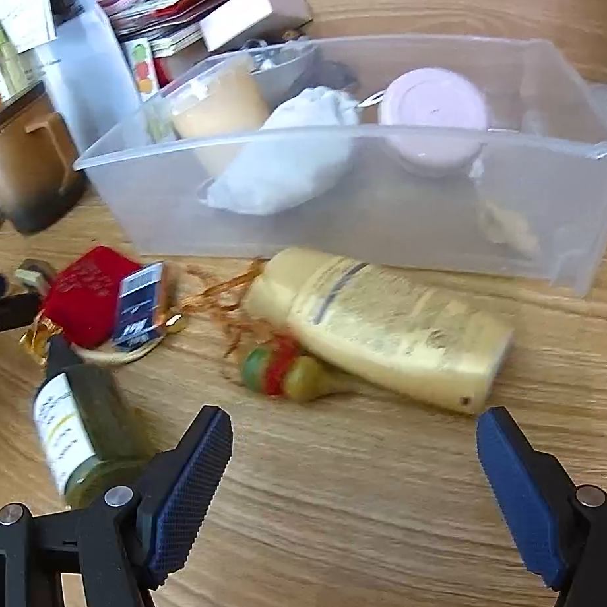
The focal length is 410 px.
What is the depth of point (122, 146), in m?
0.195
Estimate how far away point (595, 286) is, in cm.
17.1
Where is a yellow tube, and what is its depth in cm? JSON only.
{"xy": [411, 338], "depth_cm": 13.7}
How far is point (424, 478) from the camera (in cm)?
12.8
